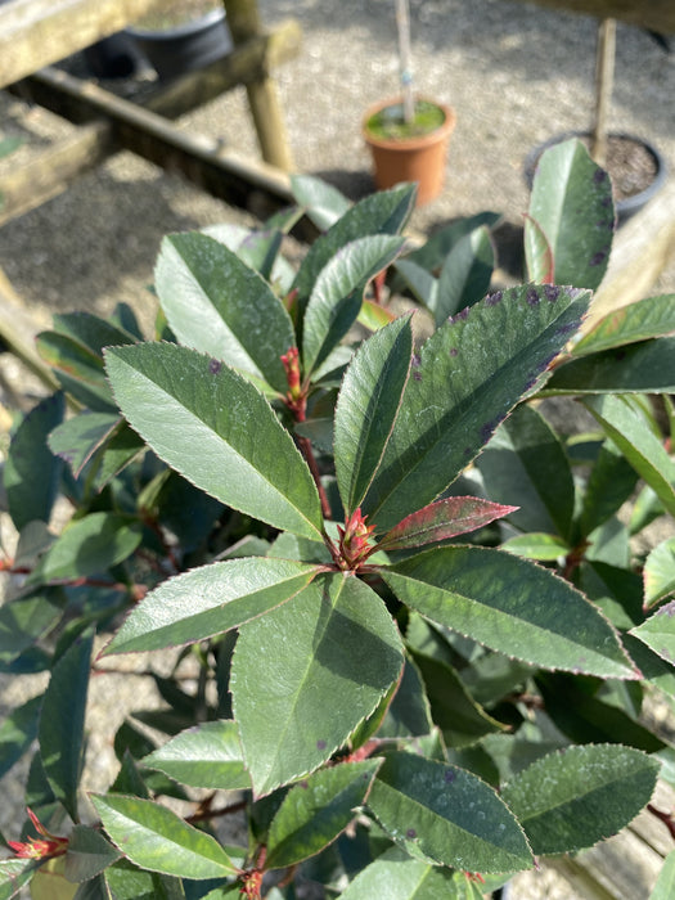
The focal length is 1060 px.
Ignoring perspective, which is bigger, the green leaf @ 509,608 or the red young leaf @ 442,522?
The green leaf
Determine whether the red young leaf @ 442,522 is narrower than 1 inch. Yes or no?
Yes
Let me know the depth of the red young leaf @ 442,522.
13.3 inches
